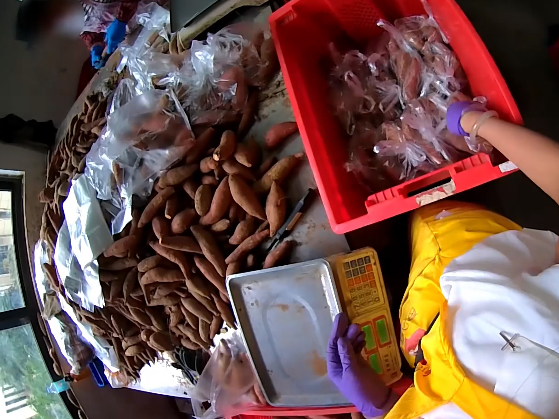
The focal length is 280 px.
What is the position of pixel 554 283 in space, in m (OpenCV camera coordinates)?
(0.170, 0.050, 0.111)

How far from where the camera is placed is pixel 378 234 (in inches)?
42.24

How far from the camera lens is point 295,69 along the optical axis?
67.2 centimetres

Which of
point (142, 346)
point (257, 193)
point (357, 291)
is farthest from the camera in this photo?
point (142, 346)

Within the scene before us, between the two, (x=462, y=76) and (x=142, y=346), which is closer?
(x=462, y=76)

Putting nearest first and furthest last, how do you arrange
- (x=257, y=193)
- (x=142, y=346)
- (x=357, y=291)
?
(x=357, y=291) < (x=257, y=193) < (x=142, y=346)

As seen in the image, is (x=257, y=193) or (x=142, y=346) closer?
(x=257, y=193)

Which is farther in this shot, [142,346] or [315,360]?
[142,346]

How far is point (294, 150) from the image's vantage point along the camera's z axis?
2.161ft

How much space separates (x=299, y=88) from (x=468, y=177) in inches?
17.77

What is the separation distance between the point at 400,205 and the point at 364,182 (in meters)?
0.231

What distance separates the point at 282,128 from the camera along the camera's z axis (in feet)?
2.114

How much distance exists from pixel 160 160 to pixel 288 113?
13.43 inches

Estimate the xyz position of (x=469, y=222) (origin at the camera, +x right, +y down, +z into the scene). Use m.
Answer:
(0.302, 0.022, 0.379)

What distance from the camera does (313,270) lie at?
54.3 cm

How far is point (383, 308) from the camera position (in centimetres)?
54.6

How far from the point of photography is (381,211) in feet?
1.679

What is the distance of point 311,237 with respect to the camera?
0.649 meters

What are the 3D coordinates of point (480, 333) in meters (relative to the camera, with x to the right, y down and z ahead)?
(0.146, 0.098, 0.158)

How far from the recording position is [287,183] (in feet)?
2.185

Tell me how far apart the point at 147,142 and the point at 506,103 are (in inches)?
29.78

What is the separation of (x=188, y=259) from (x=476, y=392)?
2.285ft

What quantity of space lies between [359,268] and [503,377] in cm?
43.8
